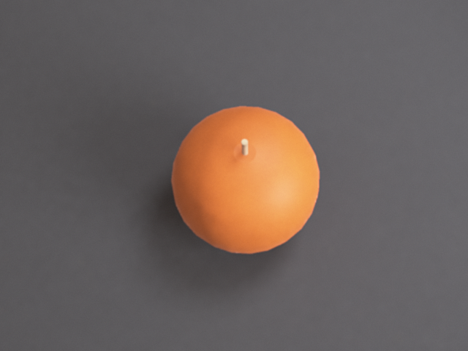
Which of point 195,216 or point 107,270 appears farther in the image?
point 107,270

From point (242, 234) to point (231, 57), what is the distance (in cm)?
11.3

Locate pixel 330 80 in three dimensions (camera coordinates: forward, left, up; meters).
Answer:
(0.442, -0.047, 0.046)

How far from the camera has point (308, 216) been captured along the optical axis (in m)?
0.385

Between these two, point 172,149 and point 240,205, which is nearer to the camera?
point 240,205

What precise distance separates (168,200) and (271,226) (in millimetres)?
69

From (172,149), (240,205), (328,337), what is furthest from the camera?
(172,149)

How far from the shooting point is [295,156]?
37.0 cm

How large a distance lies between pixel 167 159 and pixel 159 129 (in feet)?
0.053

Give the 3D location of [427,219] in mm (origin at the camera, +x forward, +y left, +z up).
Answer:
(414, -88, -20)

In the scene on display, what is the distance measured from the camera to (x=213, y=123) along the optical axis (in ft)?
1.235

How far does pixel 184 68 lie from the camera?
0.446 m

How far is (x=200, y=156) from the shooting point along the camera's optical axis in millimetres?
369

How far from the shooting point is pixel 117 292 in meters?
0.404

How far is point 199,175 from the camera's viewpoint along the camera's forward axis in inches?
14.46

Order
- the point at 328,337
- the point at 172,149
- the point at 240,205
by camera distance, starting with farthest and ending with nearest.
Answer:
the point at 172,149, the point at 328,337, the point at 240,205

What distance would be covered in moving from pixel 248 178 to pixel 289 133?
0.028 metres

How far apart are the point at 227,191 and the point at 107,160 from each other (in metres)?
0.088

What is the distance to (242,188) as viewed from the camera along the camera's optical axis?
1.187 feet

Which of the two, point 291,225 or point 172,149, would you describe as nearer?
point 291,225

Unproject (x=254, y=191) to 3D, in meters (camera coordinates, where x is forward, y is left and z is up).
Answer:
(0.362, -0.008, -0.007)

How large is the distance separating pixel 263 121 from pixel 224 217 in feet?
0.142

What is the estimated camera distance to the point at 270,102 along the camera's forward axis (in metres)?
0.438
